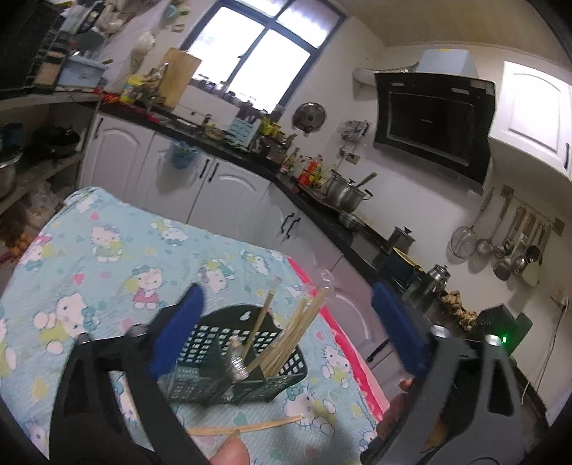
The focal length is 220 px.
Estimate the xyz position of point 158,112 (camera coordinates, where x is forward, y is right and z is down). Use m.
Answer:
(1.327, -0.979, -0.897)

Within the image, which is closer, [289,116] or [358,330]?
[358,330]

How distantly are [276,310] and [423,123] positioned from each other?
128.5 centimetres

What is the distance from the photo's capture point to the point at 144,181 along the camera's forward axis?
113.5cm

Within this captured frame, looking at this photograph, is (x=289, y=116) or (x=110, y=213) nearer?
(x=110, y=213)

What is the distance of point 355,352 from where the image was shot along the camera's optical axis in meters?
0.51

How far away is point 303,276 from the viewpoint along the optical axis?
2.547 feet

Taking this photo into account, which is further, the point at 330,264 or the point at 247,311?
the point at 330,264

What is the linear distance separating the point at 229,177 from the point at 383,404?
4.464ft

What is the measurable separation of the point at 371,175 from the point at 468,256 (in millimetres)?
671

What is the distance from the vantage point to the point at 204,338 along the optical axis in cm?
25.0

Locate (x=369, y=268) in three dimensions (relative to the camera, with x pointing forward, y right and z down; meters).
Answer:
(0.673, 0.273, 0.131)

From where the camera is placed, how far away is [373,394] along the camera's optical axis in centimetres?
38.4

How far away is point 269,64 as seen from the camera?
63.36 inches

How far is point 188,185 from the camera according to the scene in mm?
1263

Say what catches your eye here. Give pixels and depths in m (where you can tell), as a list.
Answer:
- bench [107, 258]: 0.343 m
- loose chopstick [250, 427]
- dark green mesh basket [286, 372]

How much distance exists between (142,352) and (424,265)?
1.26m

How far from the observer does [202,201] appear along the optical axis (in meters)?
1.35
